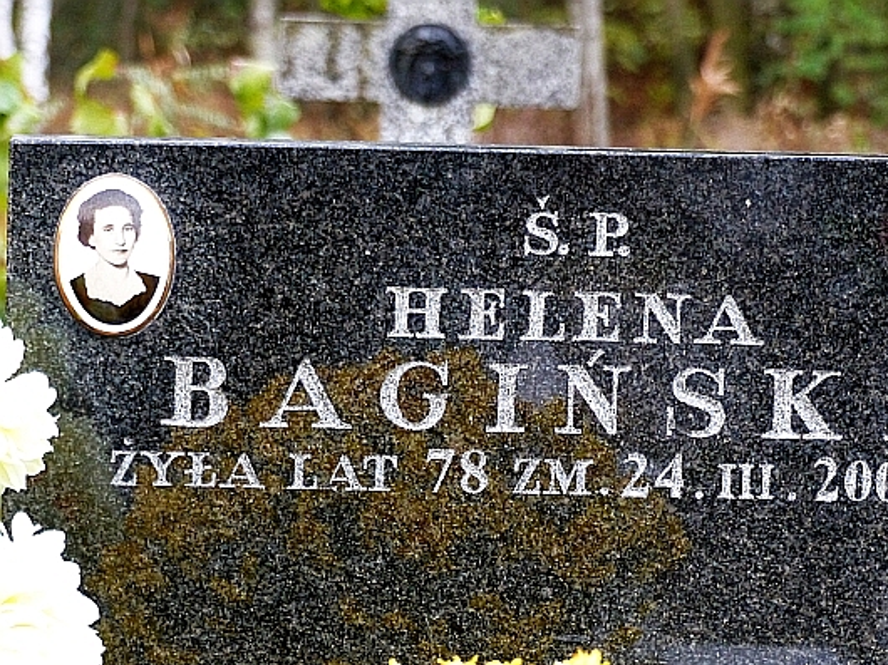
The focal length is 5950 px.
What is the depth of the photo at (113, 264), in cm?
439.0
